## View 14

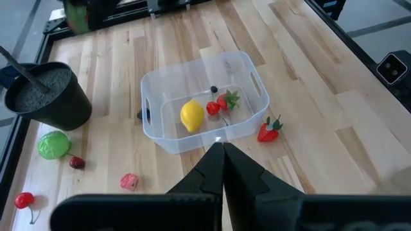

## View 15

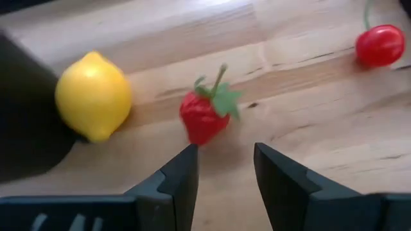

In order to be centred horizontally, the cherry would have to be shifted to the left.
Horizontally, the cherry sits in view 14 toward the left.
